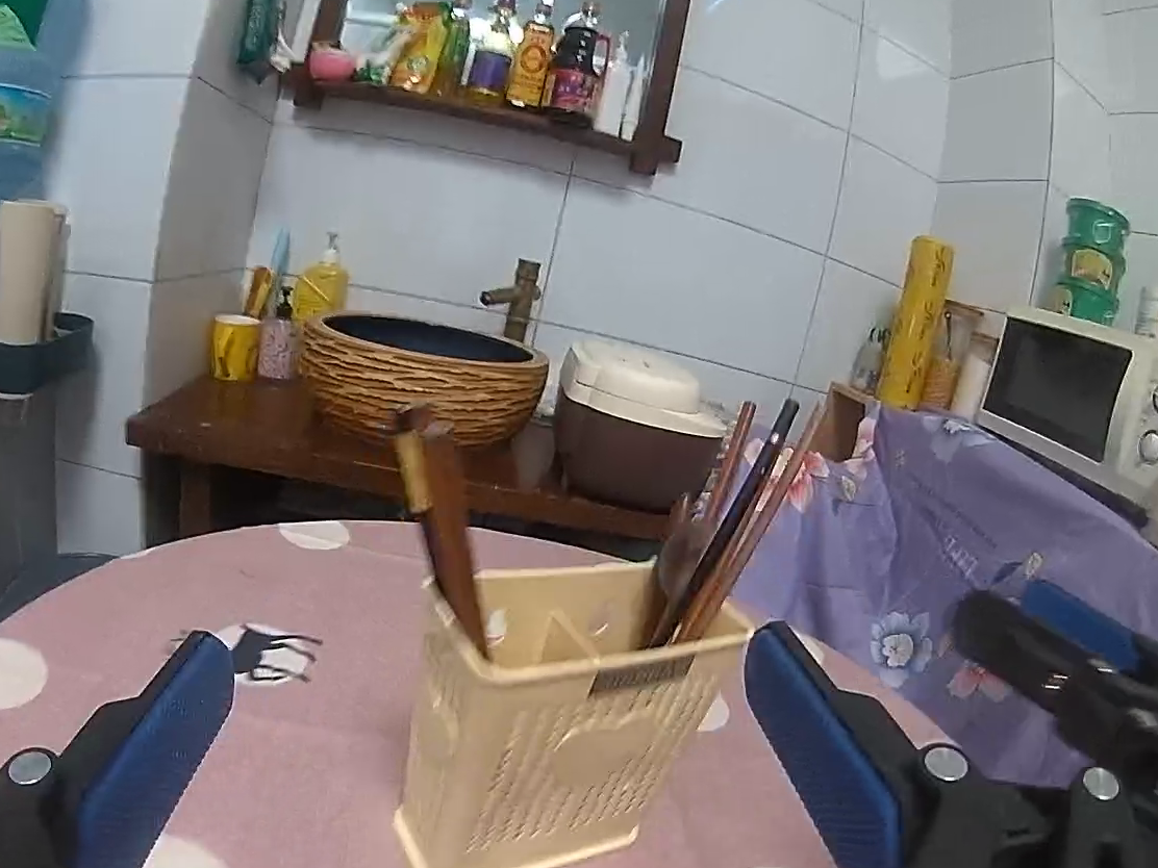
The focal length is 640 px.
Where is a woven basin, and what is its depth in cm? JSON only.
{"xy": [426, 382], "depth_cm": 82.8}
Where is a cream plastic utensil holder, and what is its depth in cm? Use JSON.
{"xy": [572, 741], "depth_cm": 24.4}
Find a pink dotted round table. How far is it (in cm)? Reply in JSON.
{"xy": [280, 793], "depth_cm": 30.3}
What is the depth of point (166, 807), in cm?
7.8
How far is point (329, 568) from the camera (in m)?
0.548
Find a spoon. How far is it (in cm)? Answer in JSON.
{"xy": [679, 560], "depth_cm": 30.0}
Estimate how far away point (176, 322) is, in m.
0.901
